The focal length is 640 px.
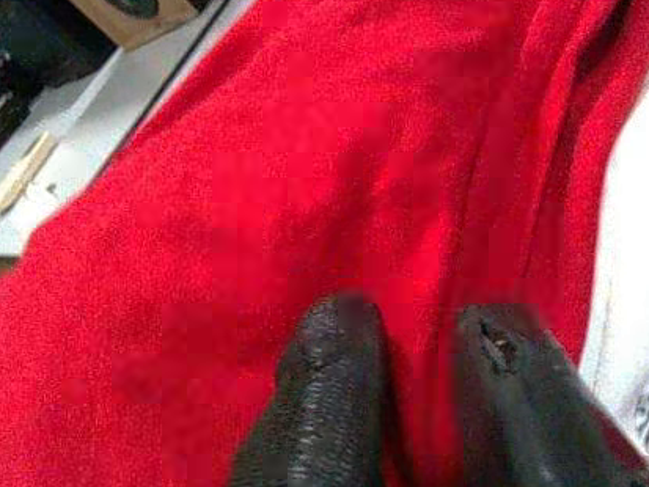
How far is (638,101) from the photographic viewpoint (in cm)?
12.6

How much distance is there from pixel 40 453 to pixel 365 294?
0.192 ft

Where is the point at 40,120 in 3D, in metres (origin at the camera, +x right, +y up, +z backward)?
(-0.457, 0.196, -1.056)

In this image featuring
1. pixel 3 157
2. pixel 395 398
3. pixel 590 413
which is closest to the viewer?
pixel 590 413

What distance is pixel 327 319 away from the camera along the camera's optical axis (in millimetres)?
91

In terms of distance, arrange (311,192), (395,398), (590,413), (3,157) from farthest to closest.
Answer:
(3,157) → (311,192) → (395,398) → (590,413)

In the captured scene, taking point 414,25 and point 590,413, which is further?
point 414,25

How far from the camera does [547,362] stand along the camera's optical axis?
7.6 cm

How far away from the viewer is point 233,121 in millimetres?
141

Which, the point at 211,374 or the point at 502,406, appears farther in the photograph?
the point at 211,374

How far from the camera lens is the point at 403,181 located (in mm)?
120

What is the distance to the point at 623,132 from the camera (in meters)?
0.12

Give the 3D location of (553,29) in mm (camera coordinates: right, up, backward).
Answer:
(50, 47, -138)

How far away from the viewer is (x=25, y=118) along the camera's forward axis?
1150mm

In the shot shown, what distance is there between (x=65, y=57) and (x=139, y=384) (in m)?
1.01

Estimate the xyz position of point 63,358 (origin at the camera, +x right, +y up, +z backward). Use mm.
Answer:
(-45, -20, -110)

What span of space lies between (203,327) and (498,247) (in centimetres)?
5.6

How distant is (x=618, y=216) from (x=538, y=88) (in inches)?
1.40

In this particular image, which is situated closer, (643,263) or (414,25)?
(643,263)

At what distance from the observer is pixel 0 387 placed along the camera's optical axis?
0.12 m

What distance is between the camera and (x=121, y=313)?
0.11 meters

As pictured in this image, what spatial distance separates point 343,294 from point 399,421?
0.03 meters

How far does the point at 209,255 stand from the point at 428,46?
0.07 meters
